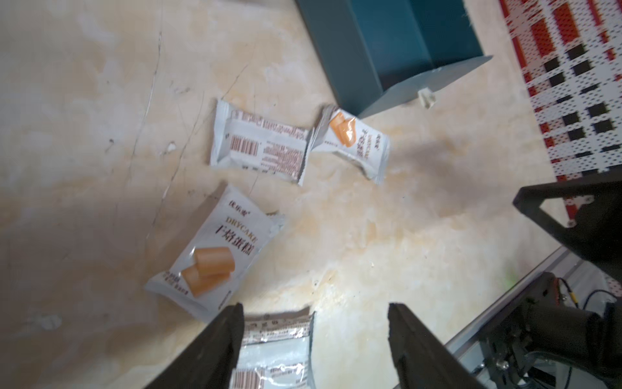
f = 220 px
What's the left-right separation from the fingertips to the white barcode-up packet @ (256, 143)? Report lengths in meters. left: 0.047 m
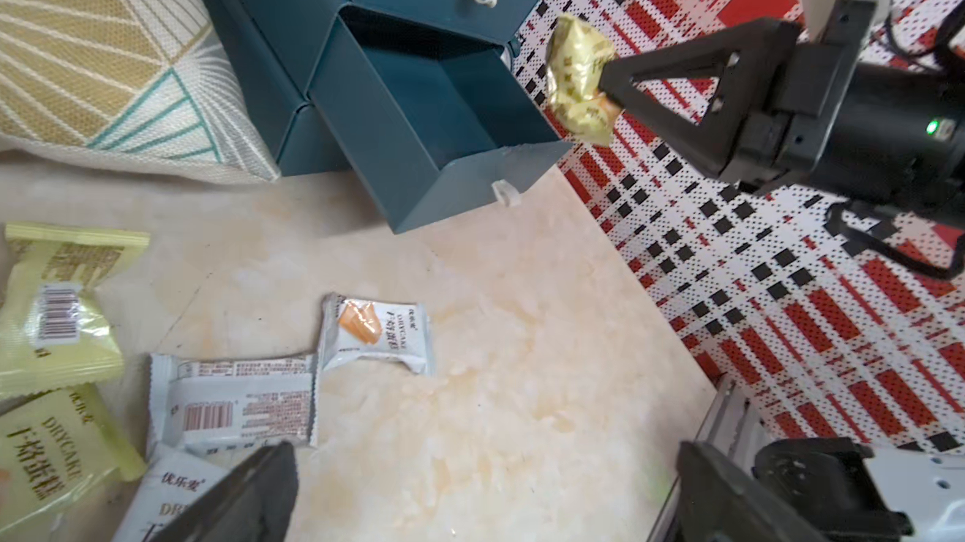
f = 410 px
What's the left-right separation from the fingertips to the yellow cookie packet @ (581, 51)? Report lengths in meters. right: 0.053 m
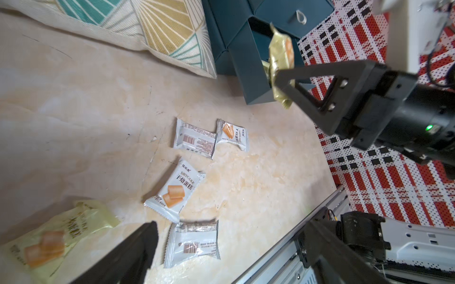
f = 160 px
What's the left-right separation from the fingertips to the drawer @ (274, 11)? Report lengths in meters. right: 0.073 m
